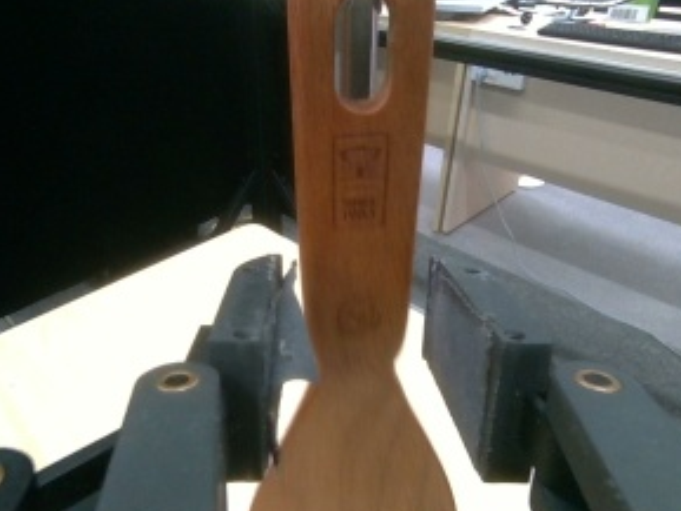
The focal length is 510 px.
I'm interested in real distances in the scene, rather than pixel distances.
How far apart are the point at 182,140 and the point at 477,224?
140.9cm

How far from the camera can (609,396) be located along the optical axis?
2.66 inches

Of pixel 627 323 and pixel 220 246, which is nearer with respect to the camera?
pixel 220 246

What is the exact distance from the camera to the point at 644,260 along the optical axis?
82.64 inches

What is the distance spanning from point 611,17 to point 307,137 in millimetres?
2198

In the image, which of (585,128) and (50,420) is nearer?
(50,420)

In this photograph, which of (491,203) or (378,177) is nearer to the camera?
(378,177)

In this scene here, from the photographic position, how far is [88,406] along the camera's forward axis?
48.7 centimetres

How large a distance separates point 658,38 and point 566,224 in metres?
0.91

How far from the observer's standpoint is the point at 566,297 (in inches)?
73.48

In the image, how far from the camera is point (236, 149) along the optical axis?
1.45 meters

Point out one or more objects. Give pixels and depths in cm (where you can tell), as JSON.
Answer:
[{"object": "spoon", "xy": [359, 215], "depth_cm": 9.3}, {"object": "hook", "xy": [359, 43]}]

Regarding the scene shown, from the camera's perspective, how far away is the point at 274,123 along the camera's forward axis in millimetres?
1548

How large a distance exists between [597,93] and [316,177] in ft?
5.61

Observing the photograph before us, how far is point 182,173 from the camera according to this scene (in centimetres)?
129.7

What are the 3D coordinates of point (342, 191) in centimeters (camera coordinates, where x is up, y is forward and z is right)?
(1.1, 9.2, 0.0)

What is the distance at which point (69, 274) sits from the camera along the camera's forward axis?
3.600 feet

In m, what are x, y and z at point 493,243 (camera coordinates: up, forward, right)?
(0.048, 2.141, 0.622)
